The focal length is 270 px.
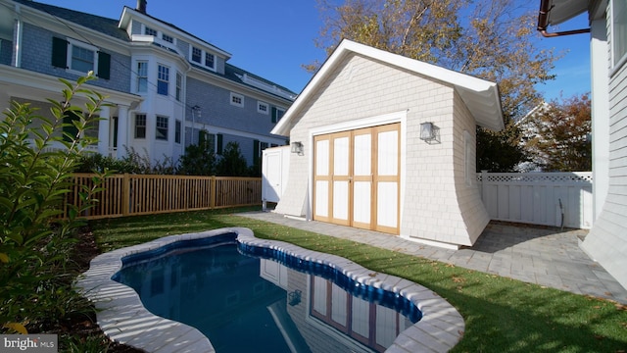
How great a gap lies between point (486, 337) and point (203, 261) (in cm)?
477

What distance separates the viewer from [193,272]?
484 cm

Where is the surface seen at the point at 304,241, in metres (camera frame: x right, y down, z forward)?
(-0.20, 1.39, 5.75)

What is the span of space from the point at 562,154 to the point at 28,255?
1513 centimetres

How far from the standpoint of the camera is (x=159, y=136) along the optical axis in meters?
13.3

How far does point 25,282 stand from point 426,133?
5813mm

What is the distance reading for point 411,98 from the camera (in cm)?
606

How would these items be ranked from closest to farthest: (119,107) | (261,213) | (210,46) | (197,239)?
(197,239), (261,213), (119,107), (210,46)

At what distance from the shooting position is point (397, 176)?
6.26 m

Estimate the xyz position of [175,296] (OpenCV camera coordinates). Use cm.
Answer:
(-199, 173, 389)

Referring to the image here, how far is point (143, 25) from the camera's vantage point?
13.8 m

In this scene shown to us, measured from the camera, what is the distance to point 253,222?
8109mm

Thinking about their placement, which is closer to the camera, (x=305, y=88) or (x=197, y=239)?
(x=197, y=239)

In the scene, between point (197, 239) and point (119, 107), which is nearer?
point (197, 239)

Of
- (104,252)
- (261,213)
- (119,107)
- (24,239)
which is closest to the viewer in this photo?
(24,239)

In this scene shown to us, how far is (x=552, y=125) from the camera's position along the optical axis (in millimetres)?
11242

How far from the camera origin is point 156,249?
5270 millimetres

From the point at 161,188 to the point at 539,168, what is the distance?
15.8 m

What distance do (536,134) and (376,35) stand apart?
8486 mm

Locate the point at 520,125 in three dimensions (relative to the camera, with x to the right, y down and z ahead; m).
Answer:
(8.59, -2.13, 11.16)

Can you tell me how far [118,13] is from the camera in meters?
13.9

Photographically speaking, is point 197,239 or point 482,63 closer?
point 197,239

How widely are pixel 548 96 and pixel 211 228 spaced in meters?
14.5
